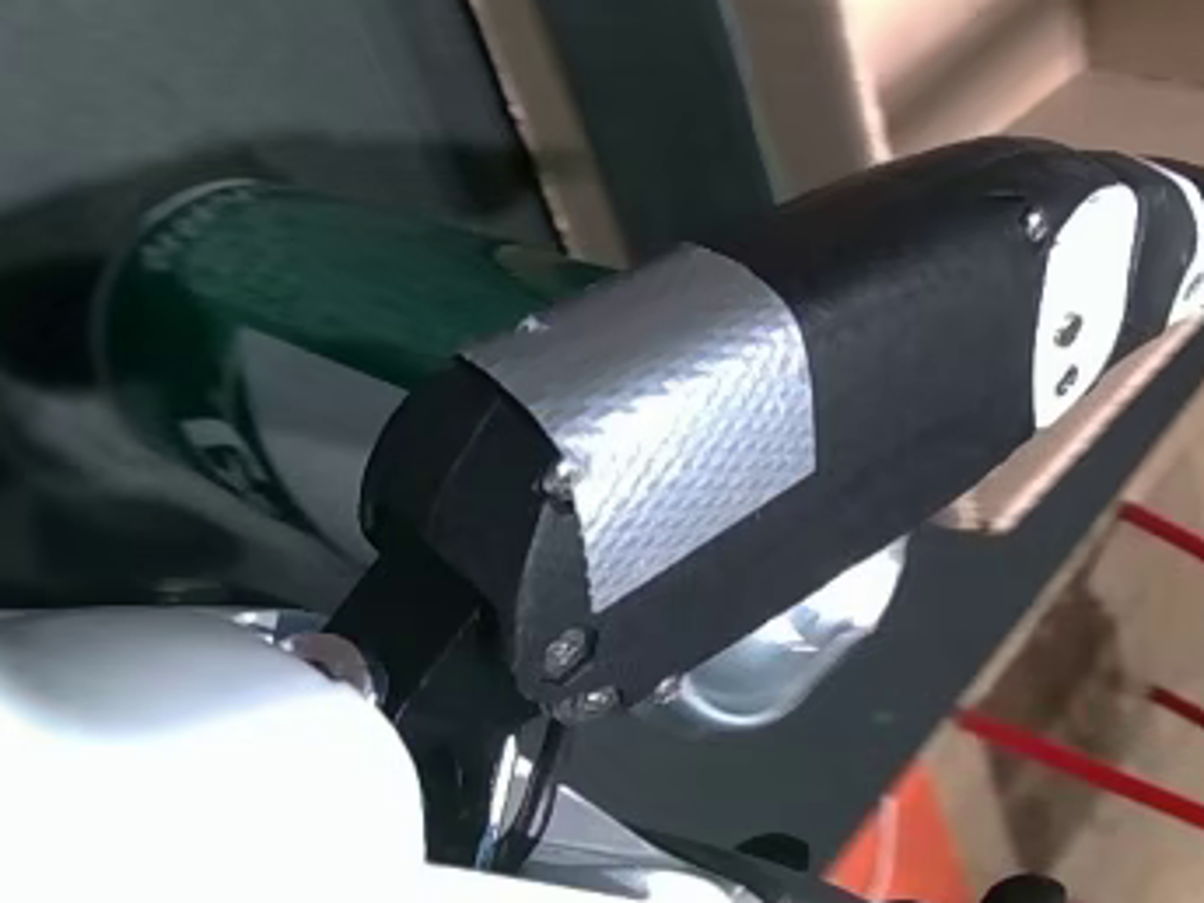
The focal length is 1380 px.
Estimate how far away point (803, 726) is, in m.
0.399
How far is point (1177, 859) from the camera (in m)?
2.669
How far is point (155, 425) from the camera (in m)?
0.211
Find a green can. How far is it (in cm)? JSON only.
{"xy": [267, 323], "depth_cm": 18.7}
